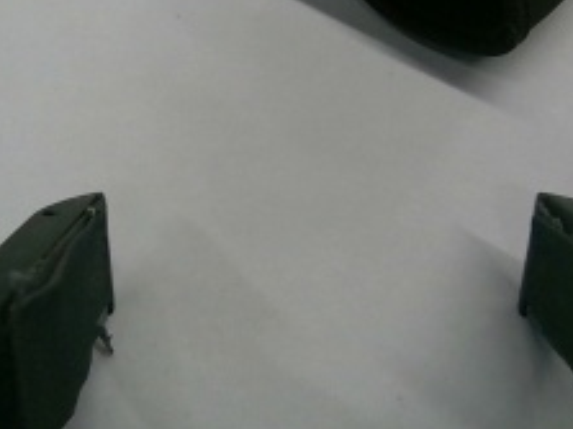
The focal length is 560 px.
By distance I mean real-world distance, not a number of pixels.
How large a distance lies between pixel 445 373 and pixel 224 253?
0.047 metres

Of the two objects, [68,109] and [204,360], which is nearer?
[204,360]

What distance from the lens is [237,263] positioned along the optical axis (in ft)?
0.363

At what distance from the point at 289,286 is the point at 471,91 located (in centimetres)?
6.4

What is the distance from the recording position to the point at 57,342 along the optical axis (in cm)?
7.0

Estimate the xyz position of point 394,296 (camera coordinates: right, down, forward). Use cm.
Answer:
(2.1, 1.6, 10.9)

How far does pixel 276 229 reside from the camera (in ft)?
0.373

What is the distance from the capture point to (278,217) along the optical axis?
0.377 feet

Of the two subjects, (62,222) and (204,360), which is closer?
(62,222)

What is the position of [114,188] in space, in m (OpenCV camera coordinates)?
(-0.036, -0.005, 0.117)

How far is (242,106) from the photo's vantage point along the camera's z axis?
126mm

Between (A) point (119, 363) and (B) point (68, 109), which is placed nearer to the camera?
(A) point (119, 363)

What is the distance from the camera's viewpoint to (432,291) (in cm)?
10.9

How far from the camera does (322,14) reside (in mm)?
139

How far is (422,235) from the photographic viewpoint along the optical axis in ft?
0.375

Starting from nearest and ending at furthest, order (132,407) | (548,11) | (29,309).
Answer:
(29,309)
(132,407)
(548,11)

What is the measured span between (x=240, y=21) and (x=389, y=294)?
7.6 cm

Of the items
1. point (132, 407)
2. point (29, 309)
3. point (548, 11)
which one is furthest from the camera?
point (548, 11)

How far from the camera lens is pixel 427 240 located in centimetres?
11.4

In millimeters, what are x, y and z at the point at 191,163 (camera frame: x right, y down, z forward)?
(-21, -11, 120)

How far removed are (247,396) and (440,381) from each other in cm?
3.5

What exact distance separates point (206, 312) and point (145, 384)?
0.055ft

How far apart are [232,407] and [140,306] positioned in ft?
0.084
